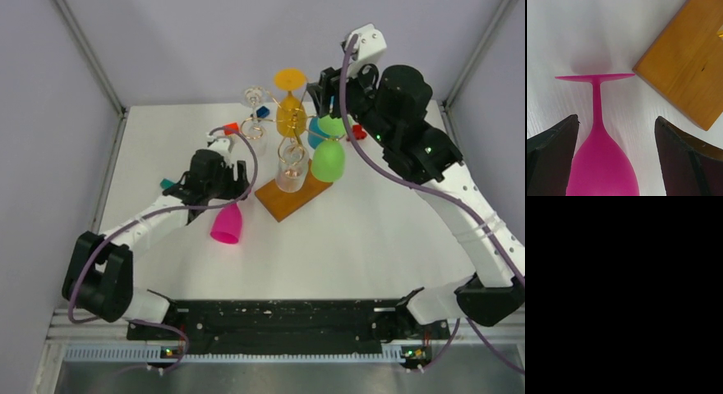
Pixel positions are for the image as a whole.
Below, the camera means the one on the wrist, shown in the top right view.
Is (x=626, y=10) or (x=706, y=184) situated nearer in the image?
(x=706, y=184)

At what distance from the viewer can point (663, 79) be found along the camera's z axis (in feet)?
0.669

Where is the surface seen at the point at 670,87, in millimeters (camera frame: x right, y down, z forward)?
(53, -13, 207)

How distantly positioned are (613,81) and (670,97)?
0.069 metres

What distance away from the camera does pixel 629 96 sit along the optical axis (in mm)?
216

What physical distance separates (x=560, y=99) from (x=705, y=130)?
0.195 m

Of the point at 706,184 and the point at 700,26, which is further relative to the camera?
the point at 700,26

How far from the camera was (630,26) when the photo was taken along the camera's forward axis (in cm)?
20.5

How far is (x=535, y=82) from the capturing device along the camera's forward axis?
0.627ft

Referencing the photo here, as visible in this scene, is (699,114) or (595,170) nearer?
(595,170)

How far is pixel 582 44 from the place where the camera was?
0.196 meters

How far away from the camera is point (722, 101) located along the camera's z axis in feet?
0.728

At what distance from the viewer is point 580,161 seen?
0.540ft

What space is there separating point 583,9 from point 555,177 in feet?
0.564

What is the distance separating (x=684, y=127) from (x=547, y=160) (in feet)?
0.636

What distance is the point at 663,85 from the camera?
205 millimetres

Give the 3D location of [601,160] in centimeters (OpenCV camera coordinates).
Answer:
(-2.2, 5.9, 16.5)
